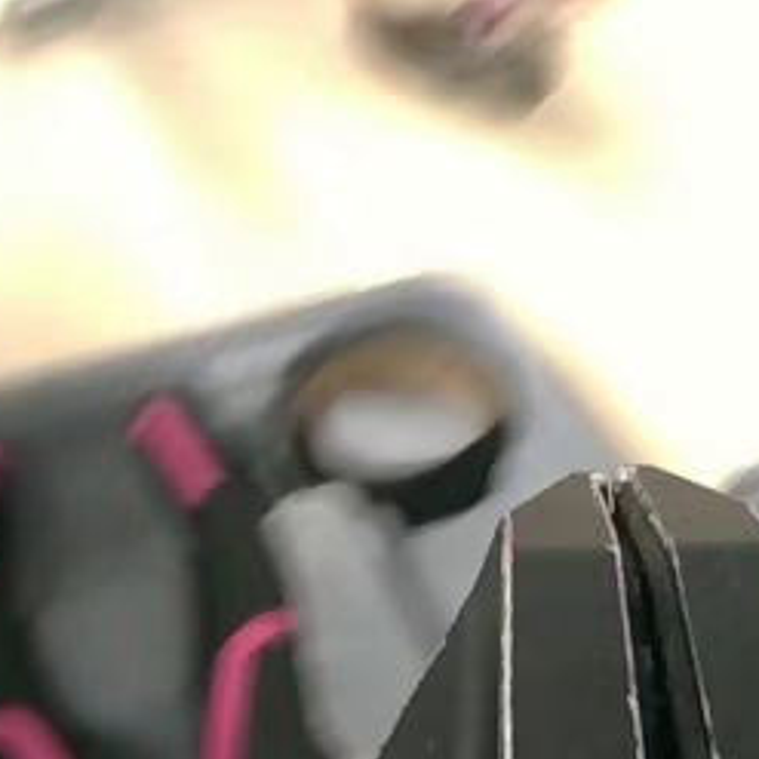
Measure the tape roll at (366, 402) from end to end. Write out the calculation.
True span ≈ 4.3 cm
Endpoints: (287, 372), (502, 454)
Apparent span = √((502 - 287)² + (454 - 372)²) = 230 px
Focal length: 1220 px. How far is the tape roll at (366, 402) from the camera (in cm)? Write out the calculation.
Depth = focal length × true span / apparent span = 1220 × 4.3 / 230 = 22.8 cm
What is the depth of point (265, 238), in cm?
28.5
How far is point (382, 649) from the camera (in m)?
0.19
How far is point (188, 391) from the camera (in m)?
0.22
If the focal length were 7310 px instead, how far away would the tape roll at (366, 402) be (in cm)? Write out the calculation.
Depth = focal length × true span / apparent span = 7310 × 4.3 / 230 = 136.7 cm
